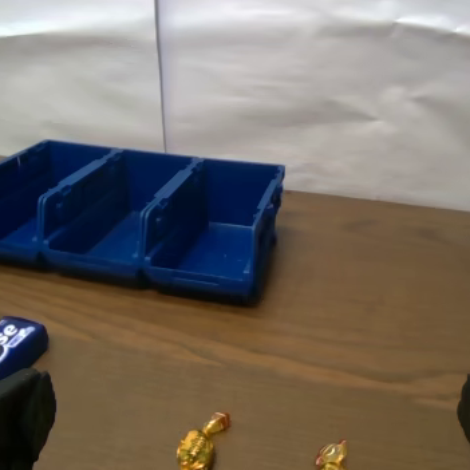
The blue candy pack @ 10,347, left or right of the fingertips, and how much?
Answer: Left 17.7 centimetres.
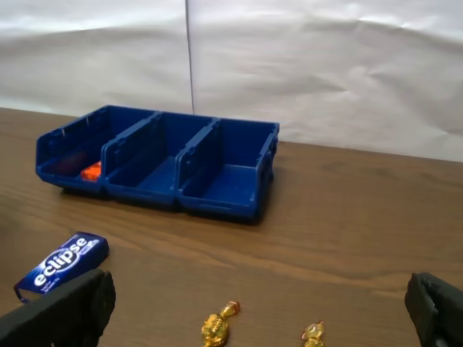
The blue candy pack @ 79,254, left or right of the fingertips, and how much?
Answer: Left 17.9 centimetres.
